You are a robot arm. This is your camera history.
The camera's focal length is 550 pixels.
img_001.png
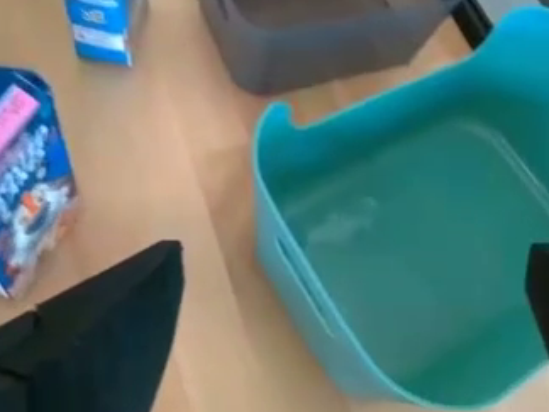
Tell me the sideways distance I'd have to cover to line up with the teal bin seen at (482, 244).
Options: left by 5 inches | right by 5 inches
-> right by 5 inches
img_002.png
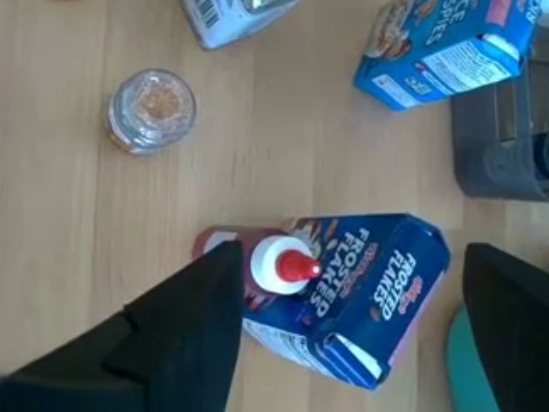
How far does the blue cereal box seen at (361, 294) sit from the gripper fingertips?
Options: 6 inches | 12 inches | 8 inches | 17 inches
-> 6 inches
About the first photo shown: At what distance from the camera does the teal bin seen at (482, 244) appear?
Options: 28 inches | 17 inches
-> 17 inches
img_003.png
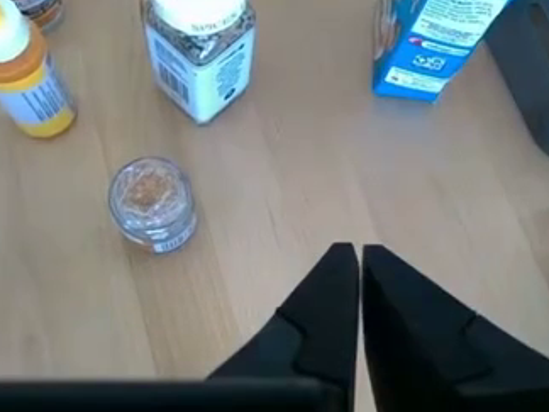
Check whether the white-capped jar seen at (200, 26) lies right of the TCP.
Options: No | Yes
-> No
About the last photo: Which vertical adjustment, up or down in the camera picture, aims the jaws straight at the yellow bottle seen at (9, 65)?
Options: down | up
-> up
